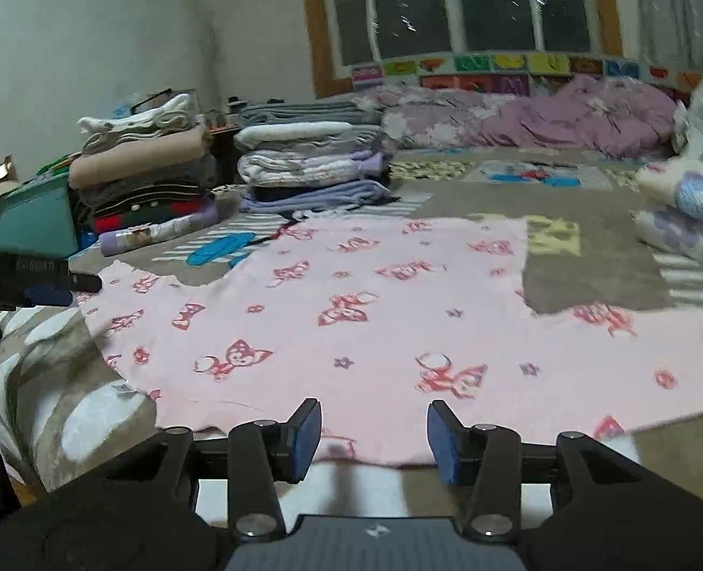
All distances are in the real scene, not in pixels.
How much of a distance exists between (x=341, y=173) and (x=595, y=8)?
5.440 ft

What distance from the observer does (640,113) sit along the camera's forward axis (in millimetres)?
1035

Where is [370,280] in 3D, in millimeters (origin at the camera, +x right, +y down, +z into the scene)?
(16, -4, 333)

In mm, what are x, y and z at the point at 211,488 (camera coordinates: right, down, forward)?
(-65, 92, 158)

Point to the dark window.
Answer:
(465, 5)

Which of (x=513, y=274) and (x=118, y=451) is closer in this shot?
(x=118, y=451)

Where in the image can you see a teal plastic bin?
(19, 214)

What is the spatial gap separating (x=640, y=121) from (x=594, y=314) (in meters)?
1.280

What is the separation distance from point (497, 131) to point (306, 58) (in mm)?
1189

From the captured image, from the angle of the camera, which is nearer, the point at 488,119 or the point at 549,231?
the point at 549,231

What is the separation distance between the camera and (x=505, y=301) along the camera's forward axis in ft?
0.901

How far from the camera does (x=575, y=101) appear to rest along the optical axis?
1285mm

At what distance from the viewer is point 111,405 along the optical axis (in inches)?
8.91

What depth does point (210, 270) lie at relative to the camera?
0.422 metres

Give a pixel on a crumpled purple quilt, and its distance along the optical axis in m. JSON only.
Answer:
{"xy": [557, 118], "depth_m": 1.260}

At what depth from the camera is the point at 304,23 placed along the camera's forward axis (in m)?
1.824

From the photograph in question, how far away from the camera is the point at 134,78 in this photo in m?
1.694

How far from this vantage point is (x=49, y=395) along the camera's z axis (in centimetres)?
24.2

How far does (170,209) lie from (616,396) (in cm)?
66.1

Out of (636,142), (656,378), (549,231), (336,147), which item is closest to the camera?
(656,378)
